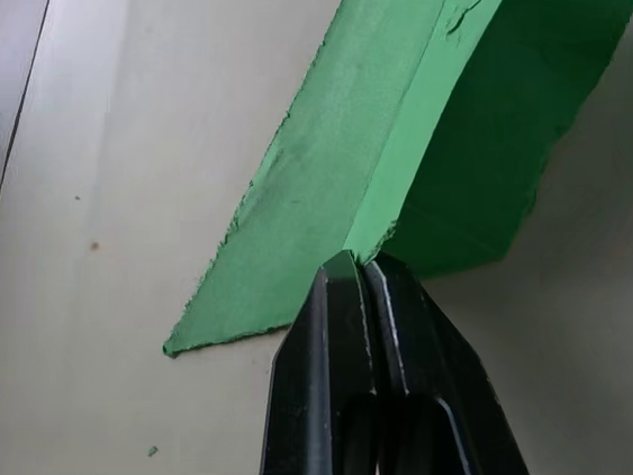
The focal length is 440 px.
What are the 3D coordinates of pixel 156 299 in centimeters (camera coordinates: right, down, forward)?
(-5.2, 2.0, 14.5)

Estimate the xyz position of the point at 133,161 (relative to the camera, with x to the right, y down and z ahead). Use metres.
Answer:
(-0.072, -0.030, 0.173)

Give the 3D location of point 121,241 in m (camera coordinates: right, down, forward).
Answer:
(-0.070, 0.001, 0.160)

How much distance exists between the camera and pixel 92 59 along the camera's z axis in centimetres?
21.0

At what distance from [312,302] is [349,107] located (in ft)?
0.26

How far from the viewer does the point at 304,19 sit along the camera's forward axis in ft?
0.54

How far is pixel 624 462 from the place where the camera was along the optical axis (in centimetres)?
8.6

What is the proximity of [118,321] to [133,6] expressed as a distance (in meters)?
0.15

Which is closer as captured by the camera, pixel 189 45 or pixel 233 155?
pixel 233 155

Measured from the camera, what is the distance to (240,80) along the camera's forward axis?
0.546 feet

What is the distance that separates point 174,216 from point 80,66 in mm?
113

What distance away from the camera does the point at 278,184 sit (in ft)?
0.45

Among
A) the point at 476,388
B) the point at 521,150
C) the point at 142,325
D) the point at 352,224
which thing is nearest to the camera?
the point at 476,388

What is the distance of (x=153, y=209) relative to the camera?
16.0cm

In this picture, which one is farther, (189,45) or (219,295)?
(189,45)

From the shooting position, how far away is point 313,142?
0.14 metres

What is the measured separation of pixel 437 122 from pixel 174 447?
11.1 cm

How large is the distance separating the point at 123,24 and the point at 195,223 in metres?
0.12

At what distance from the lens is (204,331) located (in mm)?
133

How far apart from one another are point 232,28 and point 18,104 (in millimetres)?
125

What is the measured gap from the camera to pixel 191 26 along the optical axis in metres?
0.19

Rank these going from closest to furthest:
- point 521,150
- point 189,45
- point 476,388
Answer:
point 476,388, point 521,150, point 189,45

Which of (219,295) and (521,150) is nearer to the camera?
(521,150)
